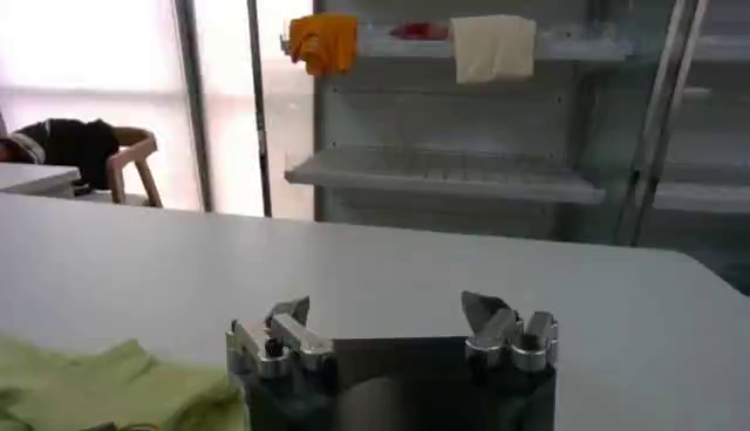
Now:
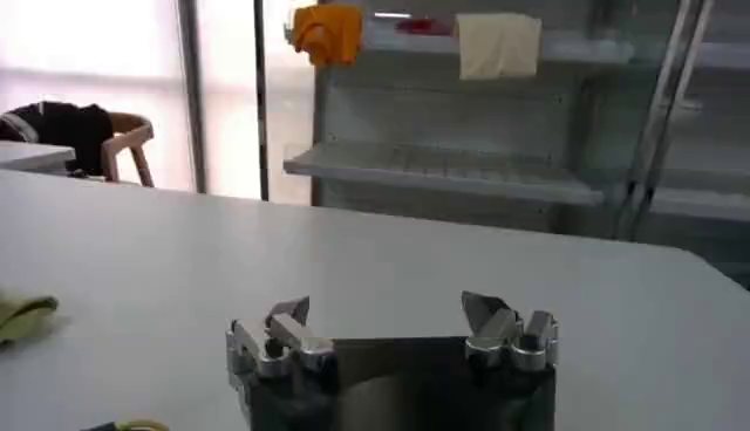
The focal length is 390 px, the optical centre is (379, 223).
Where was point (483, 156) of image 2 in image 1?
[483, 157]
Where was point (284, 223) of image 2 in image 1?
[285, 238]
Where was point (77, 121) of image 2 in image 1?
[83, 137]
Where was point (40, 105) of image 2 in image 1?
[46, 123]
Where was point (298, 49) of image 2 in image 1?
[294, 60]
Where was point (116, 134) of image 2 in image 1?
[121, 148]
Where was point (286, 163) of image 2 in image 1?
[287, 173]
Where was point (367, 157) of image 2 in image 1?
[368, 163]
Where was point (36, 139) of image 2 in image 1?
[43, 157]
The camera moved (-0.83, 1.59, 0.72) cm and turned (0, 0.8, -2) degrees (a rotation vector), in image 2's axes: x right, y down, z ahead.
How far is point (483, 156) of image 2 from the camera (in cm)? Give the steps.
Same point in image 1: (483, 157)
Lens distortion: small
Without the rotation = (483, 157) rotated by (0, -0.8, 2) degrees = (479, 161)
Shift in y = 161 - 156 = 5 px, too small to triangulate
Depth by eye ~ 135.0 cm
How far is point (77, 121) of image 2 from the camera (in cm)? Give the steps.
Same point in image 1: (83, 137)
Lens distortion: small
Without the rotation = (83, 137) rotated by (0, -0.8, 2) degrees = (78, 126)
Shift in y = 126 - 121 = 5 px, too small to triangulate
Depth by eye ~ 165.5 cm
